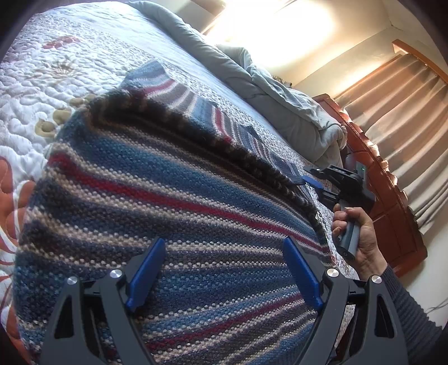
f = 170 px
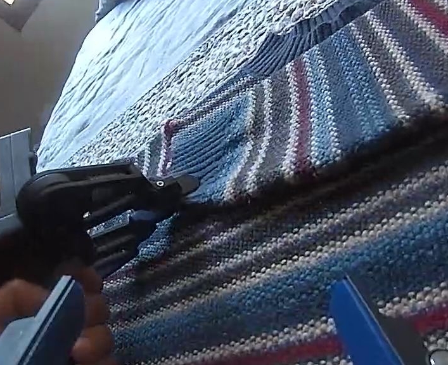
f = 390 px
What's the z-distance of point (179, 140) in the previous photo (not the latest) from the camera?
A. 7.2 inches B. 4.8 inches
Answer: A
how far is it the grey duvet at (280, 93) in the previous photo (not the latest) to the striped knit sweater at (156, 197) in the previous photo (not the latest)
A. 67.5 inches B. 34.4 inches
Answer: B
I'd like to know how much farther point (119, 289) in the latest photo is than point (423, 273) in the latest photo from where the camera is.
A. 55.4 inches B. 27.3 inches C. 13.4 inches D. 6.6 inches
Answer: D
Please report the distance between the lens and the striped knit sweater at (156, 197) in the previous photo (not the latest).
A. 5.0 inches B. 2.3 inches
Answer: A
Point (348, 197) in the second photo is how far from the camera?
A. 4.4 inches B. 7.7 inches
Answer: B
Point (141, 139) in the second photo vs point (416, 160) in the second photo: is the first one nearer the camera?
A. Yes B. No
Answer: B
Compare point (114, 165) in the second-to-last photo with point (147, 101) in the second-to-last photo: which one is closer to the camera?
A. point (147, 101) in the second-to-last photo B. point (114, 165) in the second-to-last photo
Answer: B
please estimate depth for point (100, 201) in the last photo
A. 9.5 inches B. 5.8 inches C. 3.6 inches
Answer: A
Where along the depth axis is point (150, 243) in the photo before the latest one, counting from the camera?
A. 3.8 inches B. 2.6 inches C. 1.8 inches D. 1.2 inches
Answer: A
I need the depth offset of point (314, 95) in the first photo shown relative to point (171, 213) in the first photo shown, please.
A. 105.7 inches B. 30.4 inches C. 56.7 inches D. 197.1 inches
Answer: C
